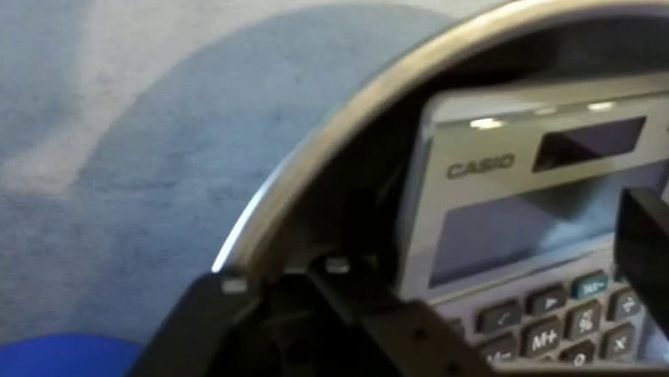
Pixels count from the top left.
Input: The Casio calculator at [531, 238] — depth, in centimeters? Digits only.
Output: 16.0
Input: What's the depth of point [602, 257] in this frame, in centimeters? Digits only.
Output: 17.7
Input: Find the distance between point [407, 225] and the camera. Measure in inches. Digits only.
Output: 5.6
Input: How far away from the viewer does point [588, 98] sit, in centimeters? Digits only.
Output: 14.1
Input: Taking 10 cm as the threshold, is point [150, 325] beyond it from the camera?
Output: yes
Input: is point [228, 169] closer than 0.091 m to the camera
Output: no
